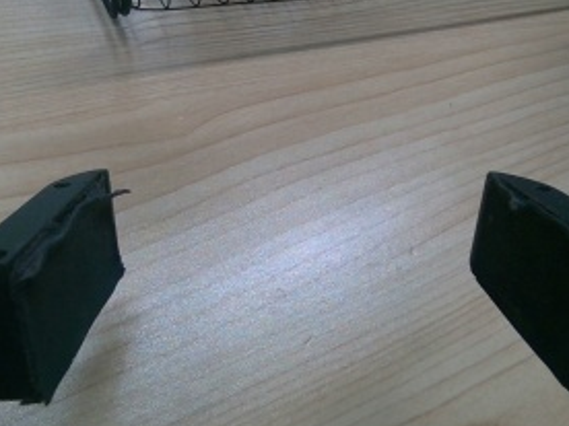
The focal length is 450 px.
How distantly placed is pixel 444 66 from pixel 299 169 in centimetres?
10.7

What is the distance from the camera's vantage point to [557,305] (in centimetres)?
8.1

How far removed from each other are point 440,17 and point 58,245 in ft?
0.778

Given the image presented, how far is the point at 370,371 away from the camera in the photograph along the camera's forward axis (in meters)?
0.129

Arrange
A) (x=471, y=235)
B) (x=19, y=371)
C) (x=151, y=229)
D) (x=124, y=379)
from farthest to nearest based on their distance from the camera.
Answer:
(x=471, y=235), (x=151, y=229), (x=124, y=379), (x=19, y=371)

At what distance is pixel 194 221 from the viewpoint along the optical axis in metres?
0.141

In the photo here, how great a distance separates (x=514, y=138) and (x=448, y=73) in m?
0.044

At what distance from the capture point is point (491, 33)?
0.811ft

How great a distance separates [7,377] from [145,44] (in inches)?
5.70

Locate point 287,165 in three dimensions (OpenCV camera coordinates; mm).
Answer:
(1, -17, 162)

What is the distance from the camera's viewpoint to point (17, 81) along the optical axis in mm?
152

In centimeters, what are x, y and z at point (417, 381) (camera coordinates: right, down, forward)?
(3.8, 4.8, 13.1)

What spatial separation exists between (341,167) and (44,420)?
12.0 centimetres

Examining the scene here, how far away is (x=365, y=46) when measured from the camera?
0.212m

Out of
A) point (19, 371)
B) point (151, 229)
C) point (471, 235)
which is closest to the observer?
point (19, 371)

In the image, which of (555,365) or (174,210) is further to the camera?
(174,210)

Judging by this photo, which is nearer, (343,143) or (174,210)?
(174,210)

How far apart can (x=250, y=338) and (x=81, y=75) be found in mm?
114

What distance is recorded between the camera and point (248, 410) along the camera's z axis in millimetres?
116

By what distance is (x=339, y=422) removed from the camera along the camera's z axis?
119mm

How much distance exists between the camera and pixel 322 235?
0.150m

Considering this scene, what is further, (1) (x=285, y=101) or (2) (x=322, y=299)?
(1) (x=285, y=101)

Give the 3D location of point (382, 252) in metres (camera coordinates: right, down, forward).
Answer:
(0.033, 0.013, 0.152)
